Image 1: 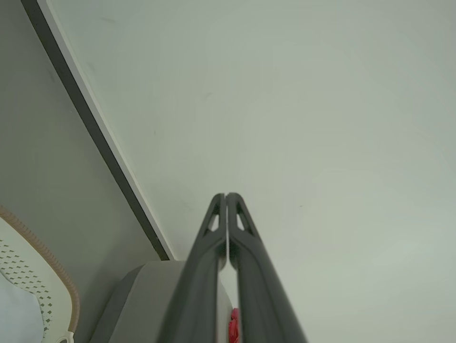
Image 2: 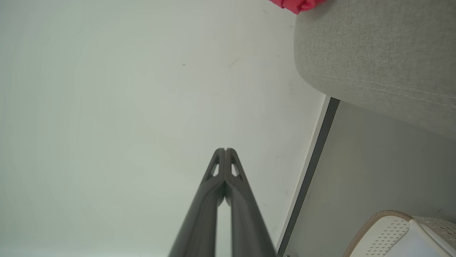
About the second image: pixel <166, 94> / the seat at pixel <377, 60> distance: 58.5 centimeters
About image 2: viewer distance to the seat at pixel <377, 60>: 16.7 centimeters
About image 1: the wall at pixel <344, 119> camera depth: 61.8 centimeters
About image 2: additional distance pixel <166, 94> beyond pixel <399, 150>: 17.4 centimeters
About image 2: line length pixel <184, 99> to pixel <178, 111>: 5.2 centimeters
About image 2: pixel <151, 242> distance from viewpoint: 90.5 centimeters
